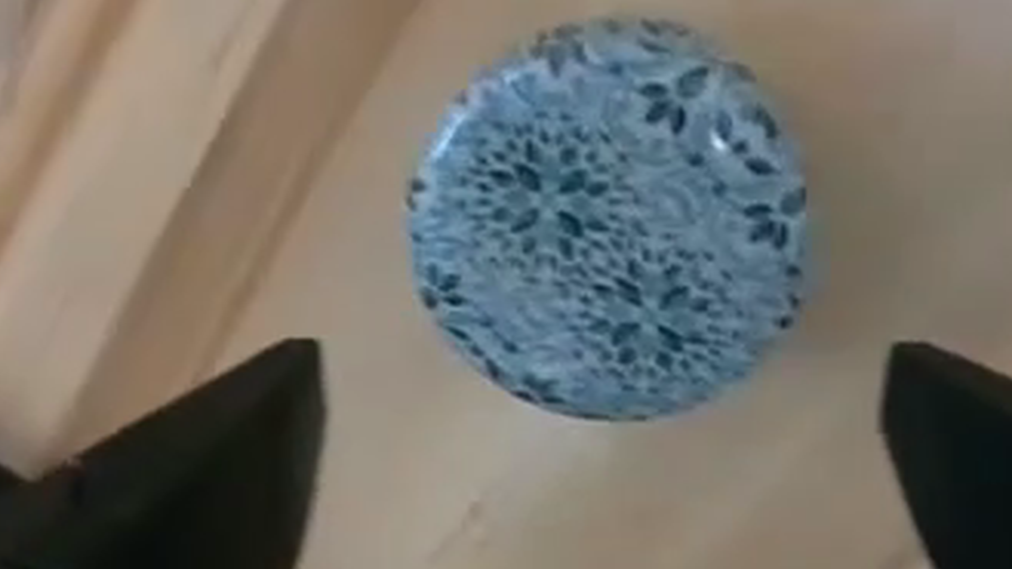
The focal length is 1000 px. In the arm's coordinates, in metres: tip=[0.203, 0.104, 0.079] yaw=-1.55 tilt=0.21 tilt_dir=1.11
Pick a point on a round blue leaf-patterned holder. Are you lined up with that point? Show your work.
Round blue leaf-patterned holder: at (610, 179)
Where the gripper would land: (640, 267)
Error right in the picture ≈ -0.004 m
Error up in the picture ≈ 0.014 m
Picture right, in the arm's axes = (cos(yaw), sin(yaw)) = (cos(-1.55), sin(-1.55)) = (0.021, -1.000)
Picture up, in the arm's axes = (-sin(yaw), cos(yaw)) = (1.000, 0.021)
Move = error right * picture right + error up * picture up = -0.004 * (0.021, -1.000) + 0.014 * (1.000, 0.021) = (0.014, 0.004) m
New position = tip + move = (0.203, 0.104) + (0.014, 0.004) = (0.217, 0.108) m
Length of the move = sqrt(0.014^2 + 0.004^2) = 0.015 m
Lined up (within 0.02 m)? 0.015 < 0.02, so yes
